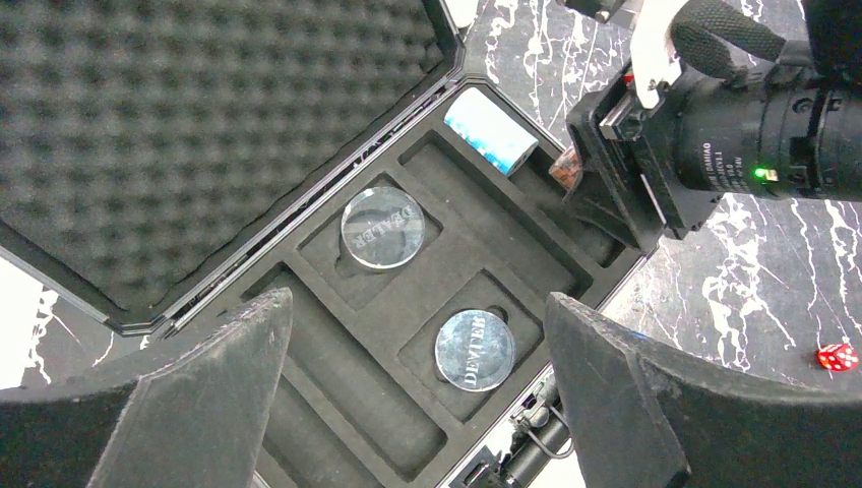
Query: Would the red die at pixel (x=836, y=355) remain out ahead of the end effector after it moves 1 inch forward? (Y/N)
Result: Y
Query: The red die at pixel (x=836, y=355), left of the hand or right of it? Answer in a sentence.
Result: To reach the red die at pixel (x=836, y=355), the hand has to go right.
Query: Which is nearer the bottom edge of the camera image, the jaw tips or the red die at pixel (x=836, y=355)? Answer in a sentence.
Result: The red die at pixel (x=836, y=355) is closer to the bottom edge than the jaw tips.
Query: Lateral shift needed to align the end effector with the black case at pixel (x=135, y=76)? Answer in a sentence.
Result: Centering the tool tip on the black case at pixel (x=135, y=76) calls for a sideways translation of 6.8 inches left.
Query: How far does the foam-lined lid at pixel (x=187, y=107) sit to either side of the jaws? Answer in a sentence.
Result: In the left-right direction, the foam-lined lid at pixel (x=187, y=107) is displaced from the claw by 6.0 inches left.
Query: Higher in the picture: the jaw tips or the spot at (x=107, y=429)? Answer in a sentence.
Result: The jaw tips are higher in the picture.
